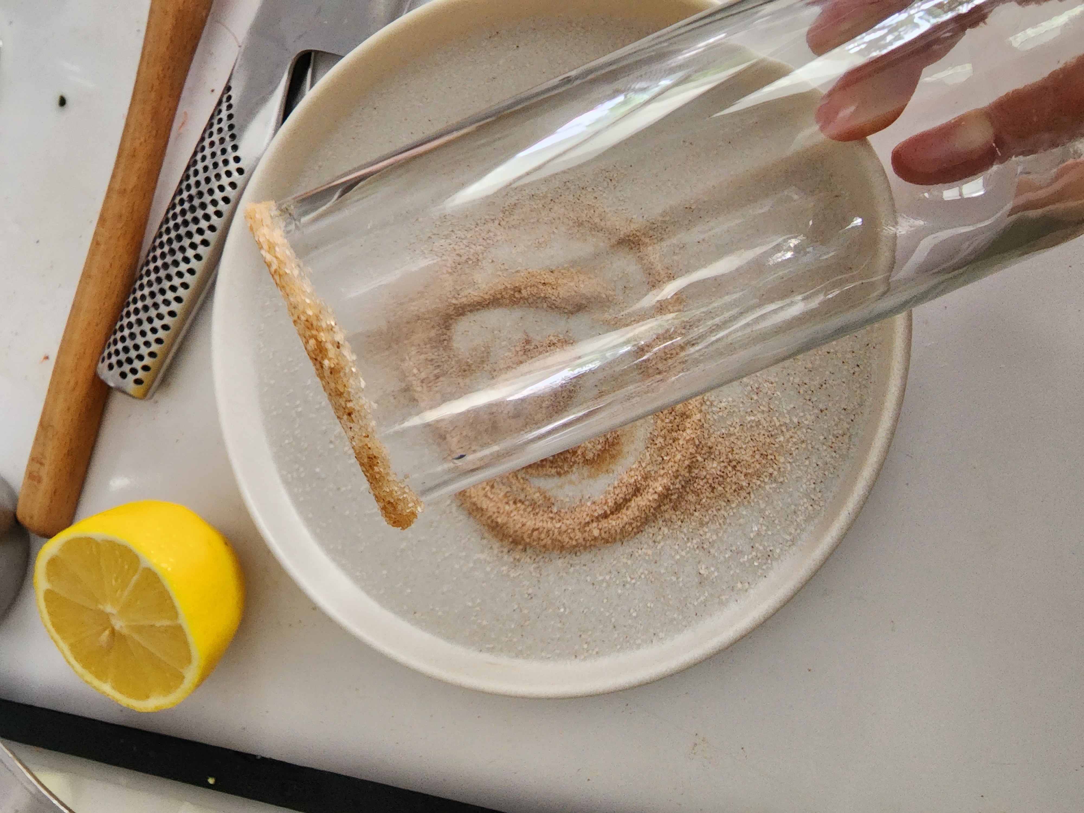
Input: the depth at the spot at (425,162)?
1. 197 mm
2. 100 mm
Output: 1
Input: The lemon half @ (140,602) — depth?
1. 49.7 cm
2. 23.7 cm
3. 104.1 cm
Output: 2
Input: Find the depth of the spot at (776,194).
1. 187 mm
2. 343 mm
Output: 1
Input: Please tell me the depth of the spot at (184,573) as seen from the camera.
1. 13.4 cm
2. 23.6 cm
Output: 2
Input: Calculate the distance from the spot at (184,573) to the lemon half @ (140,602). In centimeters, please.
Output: 1.4 cm.
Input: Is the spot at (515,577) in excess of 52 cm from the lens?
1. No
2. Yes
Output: 1
